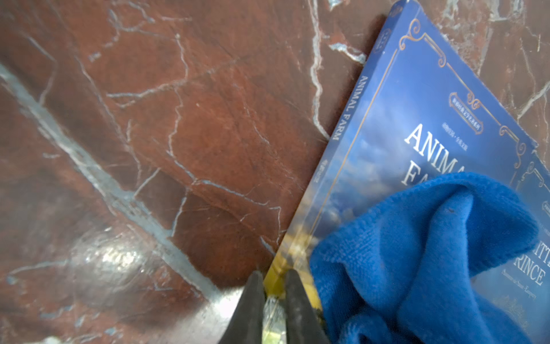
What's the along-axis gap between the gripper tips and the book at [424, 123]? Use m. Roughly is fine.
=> Roughly 0.05 m.
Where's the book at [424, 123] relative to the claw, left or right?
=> Right, no doubt.
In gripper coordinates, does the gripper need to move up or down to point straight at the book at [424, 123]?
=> Move up.
